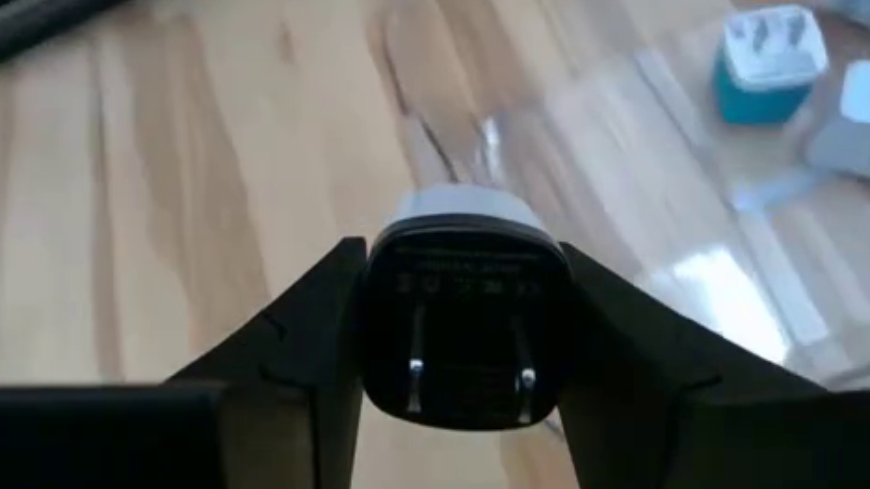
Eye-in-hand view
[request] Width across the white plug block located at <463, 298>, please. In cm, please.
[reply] 3.0 cm
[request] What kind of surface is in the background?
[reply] It is a light wood-grain surface with darker brown streaks.
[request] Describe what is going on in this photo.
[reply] A black gripper is holding a plug adapter with a black face and two metal prongs, with a white part visible behind it. Behind it, a clear, shiny object lies on the right, and a teal and white plug block sits near the upper right corner. Much of the background is blurry.
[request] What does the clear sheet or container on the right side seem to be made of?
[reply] It seems to be made of clear, shiny plastic.
